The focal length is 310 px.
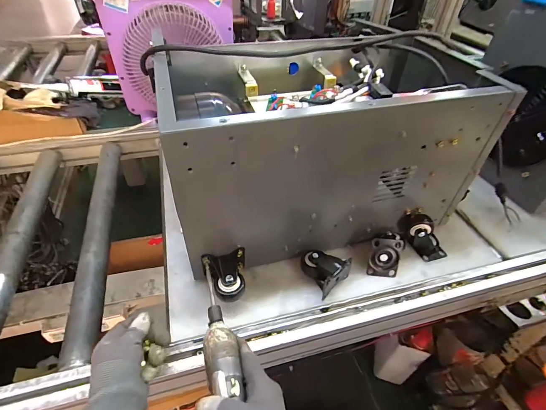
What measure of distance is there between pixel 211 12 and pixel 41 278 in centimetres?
87.9

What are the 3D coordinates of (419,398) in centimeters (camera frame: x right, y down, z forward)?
(52.8, 69.5, 111.9)

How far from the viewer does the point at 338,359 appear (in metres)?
1.181

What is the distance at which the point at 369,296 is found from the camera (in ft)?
1.693

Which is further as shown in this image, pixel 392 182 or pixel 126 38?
pixel 126 38

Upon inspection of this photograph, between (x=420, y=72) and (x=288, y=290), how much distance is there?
52.6cm

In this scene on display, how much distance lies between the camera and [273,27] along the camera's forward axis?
1.831 m

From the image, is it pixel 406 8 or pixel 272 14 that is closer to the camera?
pixel 406 8

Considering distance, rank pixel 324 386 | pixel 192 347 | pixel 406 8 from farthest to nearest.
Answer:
pixel 406 8, pixel 324 386, pixel 192 347

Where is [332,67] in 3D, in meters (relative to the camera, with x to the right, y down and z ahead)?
(0.140, -0.323, 0.731)

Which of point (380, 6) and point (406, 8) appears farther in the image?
point (406, 8)

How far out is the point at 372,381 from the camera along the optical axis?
1.146 m

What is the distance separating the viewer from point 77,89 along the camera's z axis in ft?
2.717

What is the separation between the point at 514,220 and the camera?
0.651 metres

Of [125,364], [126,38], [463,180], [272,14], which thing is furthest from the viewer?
[272,14]

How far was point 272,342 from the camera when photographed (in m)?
0.454

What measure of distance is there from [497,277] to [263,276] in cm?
43.4

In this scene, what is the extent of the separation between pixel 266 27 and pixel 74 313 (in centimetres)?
184.3

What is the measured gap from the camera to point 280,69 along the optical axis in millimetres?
636

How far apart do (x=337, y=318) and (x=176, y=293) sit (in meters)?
0.262

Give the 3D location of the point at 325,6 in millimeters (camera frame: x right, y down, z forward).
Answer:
(211, -800, 1249)

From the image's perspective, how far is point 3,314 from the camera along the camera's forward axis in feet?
1.622

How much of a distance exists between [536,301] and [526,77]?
436 mm
